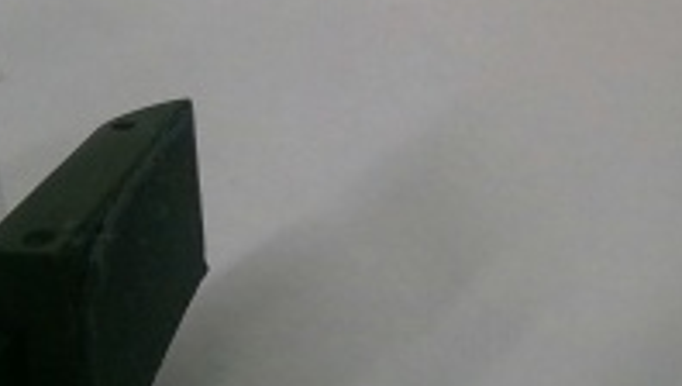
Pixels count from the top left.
what's the real distance the surface at (x=339, y=49) to the surface at (x=580, y=298) Approx. 7.2 centimeters
Guess how far the surface at (x=339, y=49) is from the lens. Approx. 16.2 centimeters
Let me know the depth of the surface at (x=638, y=118). Approx. 17.5 centimeters
Tell me how far into the scene the surface at (x=29, y=70) sits, measured from the camera. Approx. 14.2 centimeters
How much extra distance from the camera does the surface at (x=394, y=32) have compared with the surface at (x=222, y=287)? Approx. 3.7 centimeters
